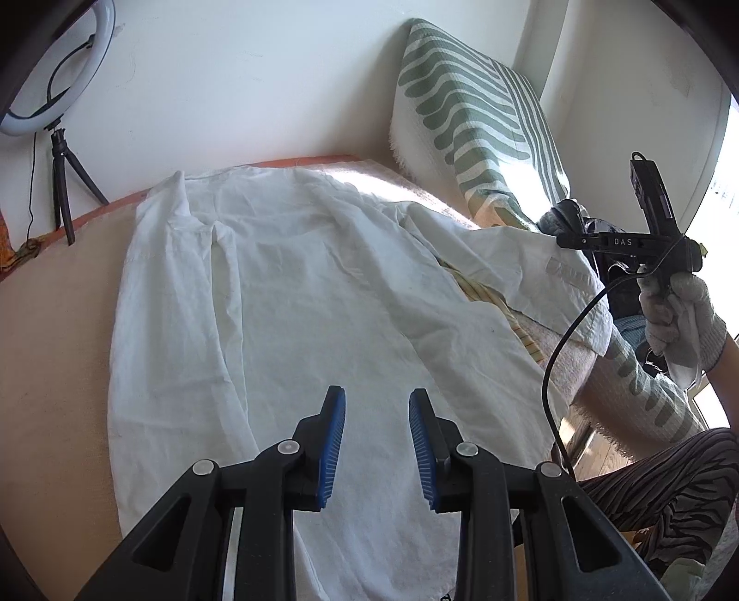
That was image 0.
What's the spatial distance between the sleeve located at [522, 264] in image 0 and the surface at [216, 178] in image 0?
about 458 mm
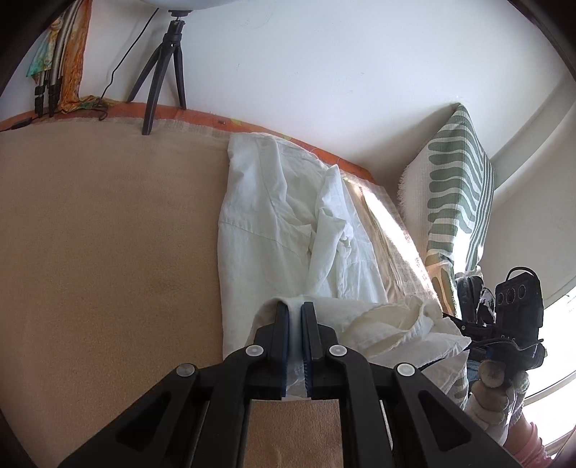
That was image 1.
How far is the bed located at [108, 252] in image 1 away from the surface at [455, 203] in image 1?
about 724 mm
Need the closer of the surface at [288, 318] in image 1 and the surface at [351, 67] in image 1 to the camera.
the surface at [288, 318] in image 1
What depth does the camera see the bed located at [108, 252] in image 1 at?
about 163 mm
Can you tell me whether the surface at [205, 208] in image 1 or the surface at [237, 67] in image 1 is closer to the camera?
the surface at [205, 208] in image 1
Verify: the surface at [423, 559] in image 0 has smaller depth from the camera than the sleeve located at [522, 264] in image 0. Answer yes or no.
yes
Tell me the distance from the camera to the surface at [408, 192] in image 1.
about 579 mm
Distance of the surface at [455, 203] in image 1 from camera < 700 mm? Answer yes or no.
yes
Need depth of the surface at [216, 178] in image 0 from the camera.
about 360 mm
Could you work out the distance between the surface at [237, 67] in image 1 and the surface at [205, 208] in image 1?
about 311 mm
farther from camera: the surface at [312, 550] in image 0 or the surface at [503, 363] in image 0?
the surface at [503, 363] in image 0
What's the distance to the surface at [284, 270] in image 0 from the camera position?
about 240 mm
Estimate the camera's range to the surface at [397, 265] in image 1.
about 423 mm
